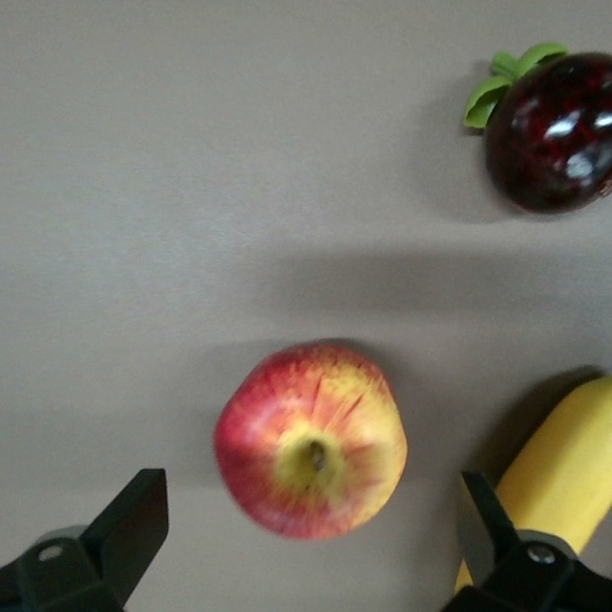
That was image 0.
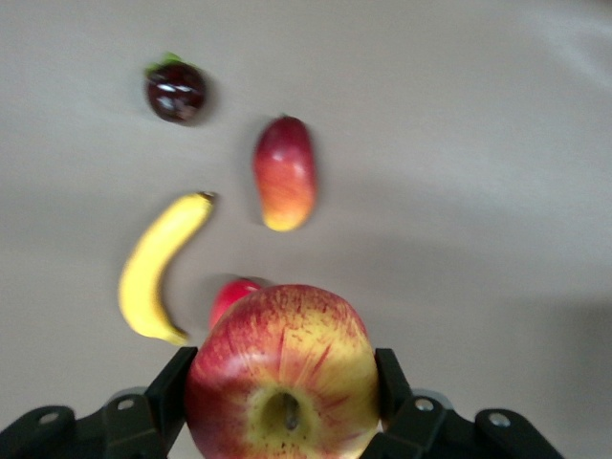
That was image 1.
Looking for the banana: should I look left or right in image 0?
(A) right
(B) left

(A) right

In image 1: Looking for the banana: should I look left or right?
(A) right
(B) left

(B) left

